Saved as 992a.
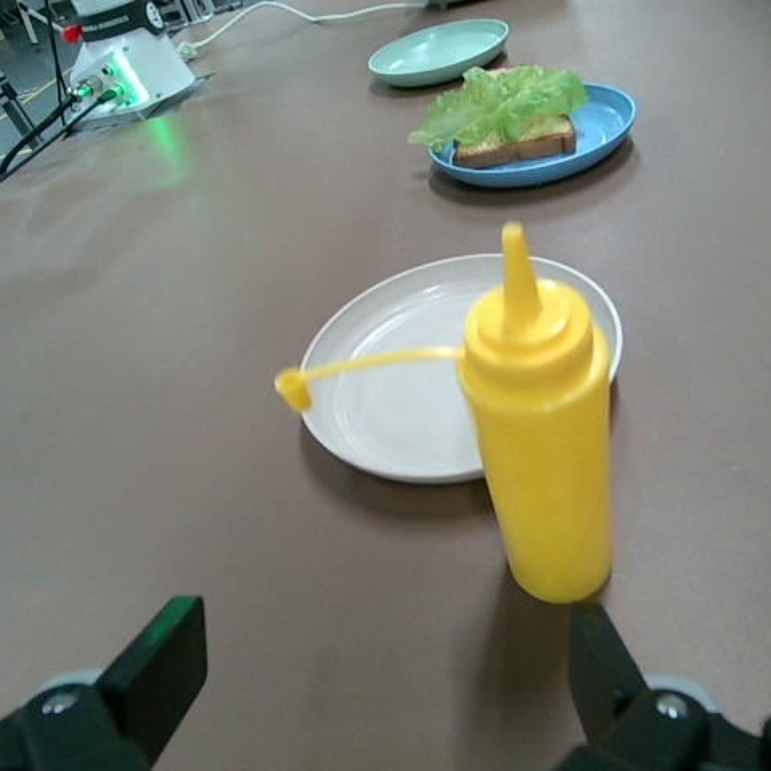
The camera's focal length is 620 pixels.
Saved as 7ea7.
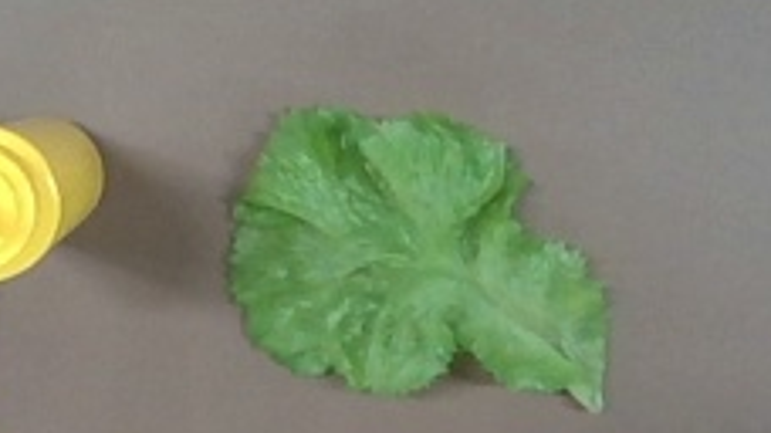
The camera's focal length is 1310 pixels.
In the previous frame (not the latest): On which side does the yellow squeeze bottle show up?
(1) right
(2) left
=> (1) right
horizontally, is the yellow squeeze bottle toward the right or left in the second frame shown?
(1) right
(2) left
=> (2) left
